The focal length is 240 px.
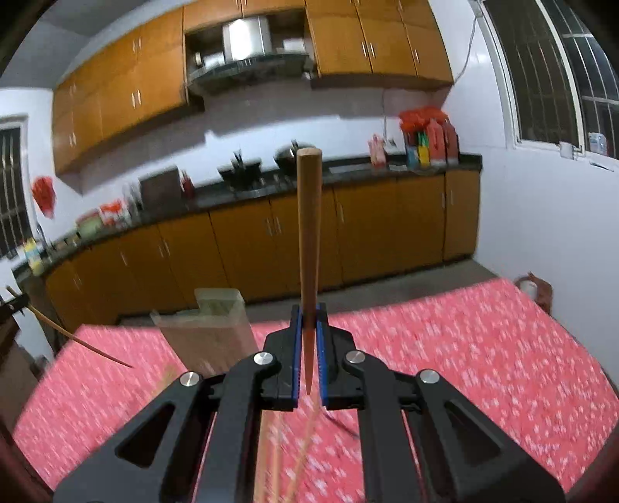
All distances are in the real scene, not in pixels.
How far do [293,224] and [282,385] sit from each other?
135.6 cm

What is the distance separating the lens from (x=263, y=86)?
1.541m

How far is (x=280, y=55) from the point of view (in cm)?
111.0

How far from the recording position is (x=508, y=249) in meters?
1.249

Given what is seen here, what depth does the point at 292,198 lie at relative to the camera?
4.427 ft

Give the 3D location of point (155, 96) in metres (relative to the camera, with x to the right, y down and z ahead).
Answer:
(-1.074, -1.084, 1.146)

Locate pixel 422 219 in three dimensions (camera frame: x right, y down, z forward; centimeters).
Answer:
(76.0, -21.7, 147.3)

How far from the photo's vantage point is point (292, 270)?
4.983 ft

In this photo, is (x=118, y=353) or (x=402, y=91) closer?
(x=118, y=353)

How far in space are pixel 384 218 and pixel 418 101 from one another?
4.107 ft

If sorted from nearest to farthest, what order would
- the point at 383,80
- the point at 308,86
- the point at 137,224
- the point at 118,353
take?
the point at 118,353 → the point at 137,224 → the point at 383,80 → the point at 308,86

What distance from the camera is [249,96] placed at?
1.562 m

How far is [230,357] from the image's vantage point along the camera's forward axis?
0.961 ft

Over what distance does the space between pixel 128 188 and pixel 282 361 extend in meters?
2.255

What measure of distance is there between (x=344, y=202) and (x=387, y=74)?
3.355 feet

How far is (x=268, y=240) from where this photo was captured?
1427mm

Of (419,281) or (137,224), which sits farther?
(419,281)

